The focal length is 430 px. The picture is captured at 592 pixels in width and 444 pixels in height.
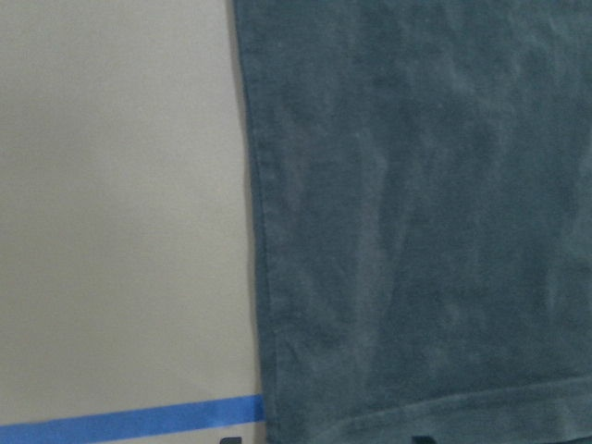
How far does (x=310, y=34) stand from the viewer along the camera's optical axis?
173mm

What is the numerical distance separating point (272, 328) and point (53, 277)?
0.265 feet

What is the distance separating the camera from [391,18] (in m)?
0.179

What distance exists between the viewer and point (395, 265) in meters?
0.175

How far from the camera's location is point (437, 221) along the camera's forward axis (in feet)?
0.585

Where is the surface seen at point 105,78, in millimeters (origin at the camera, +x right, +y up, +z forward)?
(-71, 54, 160)

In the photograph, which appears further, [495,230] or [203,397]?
[495,230]

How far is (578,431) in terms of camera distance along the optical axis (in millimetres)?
184

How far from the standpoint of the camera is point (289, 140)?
169 mm

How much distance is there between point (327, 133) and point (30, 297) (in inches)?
4.90

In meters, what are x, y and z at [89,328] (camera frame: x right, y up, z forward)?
(-0.074, -0.037, 0.154)

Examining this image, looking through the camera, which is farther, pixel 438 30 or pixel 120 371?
pixel 438 30

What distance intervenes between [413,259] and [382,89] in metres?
0.071

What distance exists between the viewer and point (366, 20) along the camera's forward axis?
177 millimetres

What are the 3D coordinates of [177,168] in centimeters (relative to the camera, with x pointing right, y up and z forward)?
(-4.5, 2.1, 16.2)

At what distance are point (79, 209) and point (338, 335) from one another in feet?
0.352

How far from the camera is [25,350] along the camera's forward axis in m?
0.150

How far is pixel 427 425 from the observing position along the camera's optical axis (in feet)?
0.568

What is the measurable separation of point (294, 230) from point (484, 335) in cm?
9.2

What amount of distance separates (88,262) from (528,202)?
18.0 centimetres
